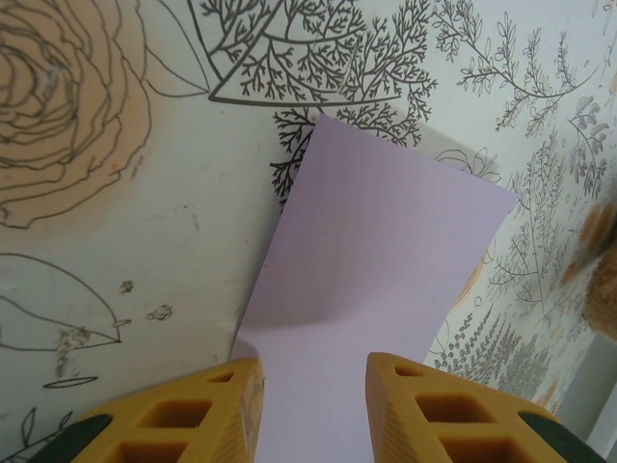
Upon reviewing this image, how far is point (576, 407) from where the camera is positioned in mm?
535

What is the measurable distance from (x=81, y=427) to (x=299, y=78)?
0.072 meters

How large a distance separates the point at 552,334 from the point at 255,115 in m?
0.335

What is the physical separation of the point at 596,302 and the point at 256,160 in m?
0.279

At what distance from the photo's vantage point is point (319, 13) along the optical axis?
0.233 ft

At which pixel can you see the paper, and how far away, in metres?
(376, 289), 0.112 metres

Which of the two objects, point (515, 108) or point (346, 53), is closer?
point (346, 53)

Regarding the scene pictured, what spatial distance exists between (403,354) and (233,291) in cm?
8.5

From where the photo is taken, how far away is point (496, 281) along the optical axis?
0.180 metres

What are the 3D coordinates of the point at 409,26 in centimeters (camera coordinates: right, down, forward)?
(2.4, -4.7, 8.7)

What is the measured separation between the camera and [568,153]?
185 millimetres

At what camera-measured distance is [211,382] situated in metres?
0.076

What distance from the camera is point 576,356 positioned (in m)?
0.434

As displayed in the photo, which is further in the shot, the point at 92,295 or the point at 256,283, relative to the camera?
the point at 256,283

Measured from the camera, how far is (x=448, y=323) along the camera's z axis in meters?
0.160

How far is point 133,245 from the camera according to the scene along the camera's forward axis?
0.208 feet

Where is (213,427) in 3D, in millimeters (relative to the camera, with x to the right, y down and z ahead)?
(-15, 32, 61)

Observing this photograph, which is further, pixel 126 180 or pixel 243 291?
pixel 243 291
